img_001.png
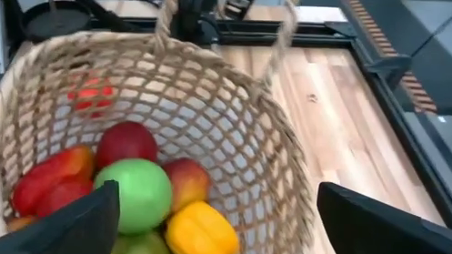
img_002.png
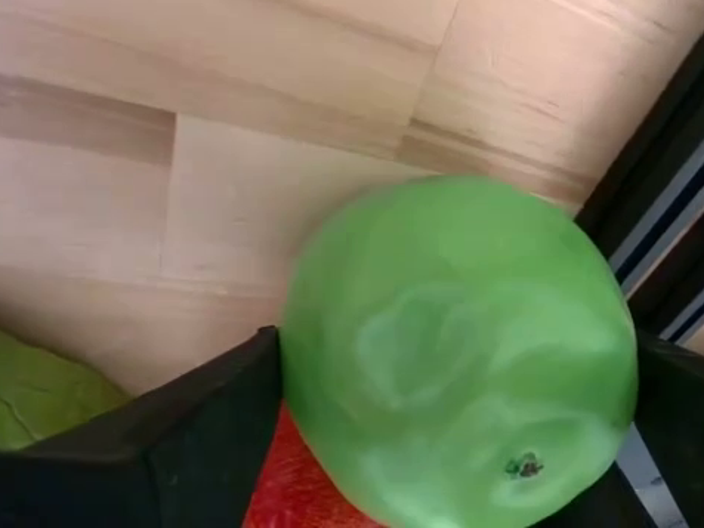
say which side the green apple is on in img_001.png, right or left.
left
